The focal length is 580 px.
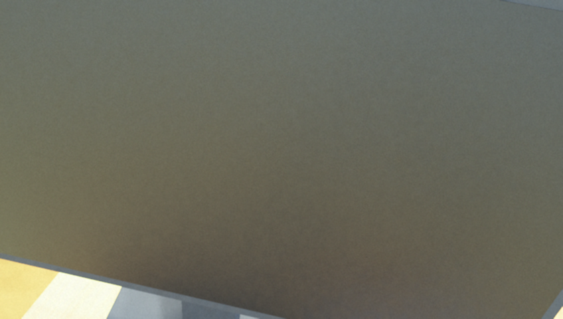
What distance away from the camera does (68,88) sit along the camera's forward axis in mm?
404

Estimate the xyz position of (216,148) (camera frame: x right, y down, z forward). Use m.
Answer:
(-0.046, -0.008, 0.413)

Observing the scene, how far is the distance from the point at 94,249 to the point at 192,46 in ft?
0.827

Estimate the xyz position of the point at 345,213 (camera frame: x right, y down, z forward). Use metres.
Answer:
(0.048, 0.040, 0.430)

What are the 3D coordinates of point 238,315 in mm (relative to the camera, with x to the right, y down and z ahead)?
(-44, 162, 598)

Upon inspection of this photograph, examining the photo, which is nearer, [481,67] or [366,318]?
[481,67]

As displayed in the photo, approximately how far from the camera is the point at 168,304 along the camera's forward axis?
627mm

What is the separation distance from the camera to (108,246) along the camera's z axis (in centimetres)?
51.7

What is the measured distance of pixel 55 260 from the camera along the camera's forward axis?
1.804 feet

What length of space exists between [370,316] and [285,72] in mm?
253

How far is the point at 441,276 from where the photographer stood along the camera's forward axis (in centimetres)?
45.4

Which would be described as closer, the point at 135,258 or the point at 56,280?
the point at 135,258

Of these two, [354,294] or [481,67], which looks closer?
[481,67]

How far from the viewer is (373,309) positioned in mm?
500

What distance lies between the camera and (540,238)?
40.7 centimetres

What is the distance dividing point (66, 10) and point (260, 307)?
0.309 m

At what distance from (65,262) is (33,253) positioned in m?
0.032

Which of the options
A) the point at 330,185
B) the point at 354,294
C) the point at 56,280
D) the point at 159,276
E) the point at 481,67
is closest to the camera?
the point at 481,67

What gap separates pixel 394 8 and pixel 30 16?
230 mm

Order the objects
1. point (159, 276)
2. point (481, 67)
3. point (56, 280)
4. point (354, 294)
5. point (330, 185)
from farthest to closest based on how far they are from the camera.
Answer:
1. point (56, 280)
2. point (159, 276)
3. point (354, 294)
4. point (330, 185)
5. point (481, 67)

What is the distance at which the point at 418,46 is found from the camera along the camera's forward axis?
0.330 m

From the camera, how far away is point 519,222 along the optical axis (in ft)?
1.318
